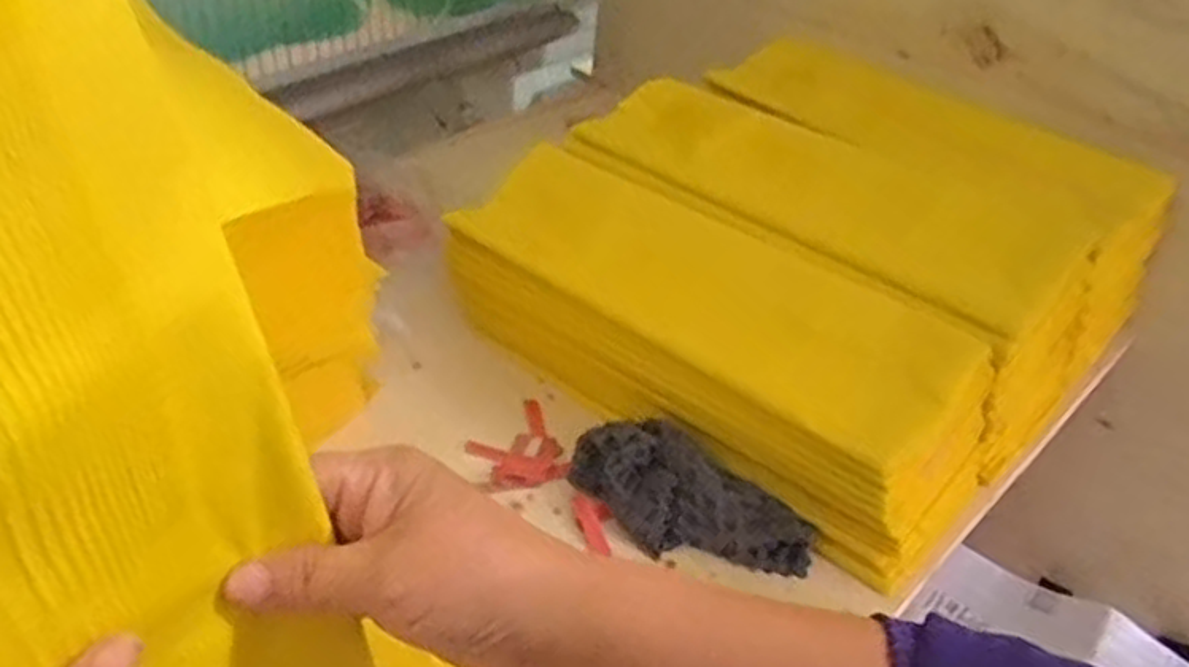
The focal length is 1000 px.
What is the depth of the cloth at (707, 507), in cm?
62.5
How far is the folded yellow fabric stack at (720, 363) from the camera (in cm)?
69.1
